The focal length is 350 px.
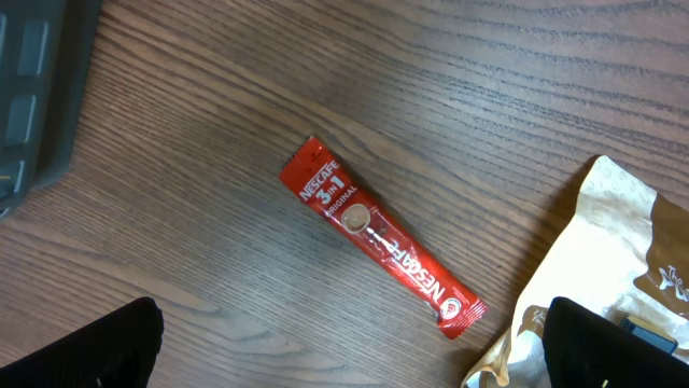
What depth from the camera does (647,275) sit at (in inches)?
7.16

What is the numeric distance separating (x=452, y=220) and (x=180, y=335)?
0.216m

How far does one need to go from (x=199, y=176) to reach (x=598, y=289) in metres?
0.246

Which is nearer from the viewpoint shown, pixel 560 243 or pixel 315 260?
pixel 560 243

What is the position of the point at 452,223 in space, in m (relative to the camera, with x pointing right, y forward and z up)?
(0.066, 0.217, -0.018)

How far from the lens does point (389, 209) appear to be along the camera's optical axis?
0.716ft

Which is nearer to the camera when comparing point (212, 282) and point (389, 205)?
point (389, 205)

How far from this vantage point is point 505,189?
0.684ft

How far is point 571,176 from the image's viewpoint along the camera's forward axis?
0.203 metres

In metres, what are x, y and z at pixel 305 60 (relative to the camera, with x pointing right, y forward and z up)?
(-0.023, 0.199, 0.076)

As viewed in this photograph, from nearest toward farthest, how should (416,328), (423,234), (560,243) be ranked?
1. (560,243)
2. (423,234)
3. (416,328)

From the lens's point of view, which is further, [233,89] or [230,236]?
[230,236]

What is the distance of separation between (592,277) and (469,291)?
6.8cm

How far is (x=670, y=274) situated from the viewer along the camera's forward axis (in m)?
0.183

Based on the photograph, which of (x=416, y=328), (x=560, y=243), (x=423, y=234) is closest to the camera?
(x=560, y=243)

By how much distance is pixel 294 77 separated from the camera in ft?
0.662

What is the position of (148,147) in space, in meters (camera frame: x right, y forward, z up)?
(-0.126, 0.222, 0.030)

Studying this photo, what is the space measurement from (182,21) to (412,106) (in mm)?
141

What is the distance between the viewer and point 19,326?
0.276m

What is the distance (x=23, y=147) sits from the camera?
17.9cm

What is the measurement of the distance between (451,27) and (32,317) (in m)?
0.365

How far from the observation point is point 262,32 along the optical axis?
7.74 inches
